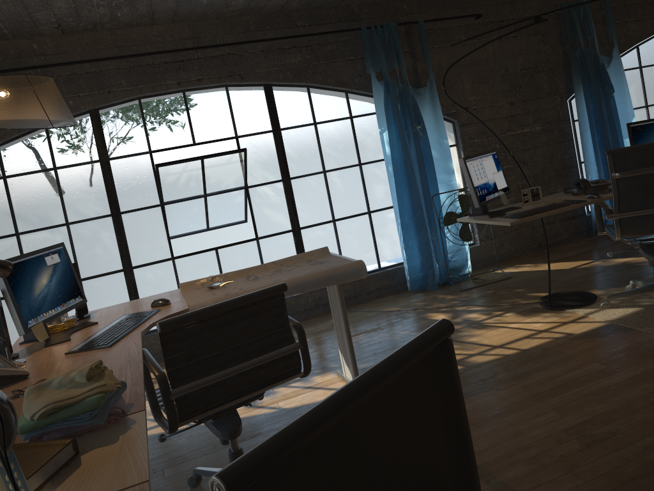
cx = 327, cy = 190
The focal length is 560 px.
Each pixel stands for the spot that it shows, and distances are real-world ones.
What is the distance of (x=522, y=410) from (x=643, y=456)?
22.0 inches

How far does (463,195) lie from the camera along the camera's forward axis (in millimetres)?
4767

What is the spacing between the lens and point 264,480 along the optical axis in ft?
1.85

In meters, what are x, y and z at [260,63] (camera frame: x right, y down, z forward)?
(-0.54, -1.03, 4.57)

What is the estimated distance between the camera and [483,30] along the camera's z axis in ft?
17.2

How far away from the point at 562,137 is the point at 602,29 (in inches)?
48.0

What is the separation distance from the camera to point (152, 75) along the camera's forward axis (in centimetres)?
429

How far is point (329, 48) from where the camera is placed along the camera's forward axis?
15.6ft

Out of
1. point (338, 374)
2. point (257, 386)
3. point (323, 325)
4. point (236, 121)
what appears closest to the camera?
point (257, 386)

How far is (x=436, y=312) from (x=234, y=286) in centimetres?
190

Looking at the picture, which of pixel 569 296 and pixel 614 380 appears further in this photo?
pixel 569 296

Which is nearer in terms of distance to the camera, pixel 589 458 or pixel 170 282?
pixel 589 458

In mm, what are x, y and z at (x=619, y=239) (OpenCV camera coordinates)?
(1721, 287, 3320)

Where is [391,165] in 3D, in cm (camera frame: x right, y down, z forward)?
(56, -22, 483)

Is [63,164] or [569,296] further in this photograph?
[63,164]

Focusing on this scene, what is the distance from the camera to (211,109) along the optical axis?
18688 millimetres

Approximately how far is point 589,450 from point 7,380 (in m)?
2.12

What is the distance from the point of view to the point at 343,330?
10.1 feet

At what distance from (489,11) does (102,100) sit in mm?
3513

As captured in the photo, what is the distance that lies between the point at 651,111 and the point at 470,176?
6.87m

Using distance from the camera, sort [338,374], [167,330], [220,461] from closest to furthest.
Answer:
[167,330] < [220,461] < [338,374]

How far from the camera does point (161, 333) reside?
1.89 meters

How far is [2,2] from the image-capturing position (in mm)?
3267
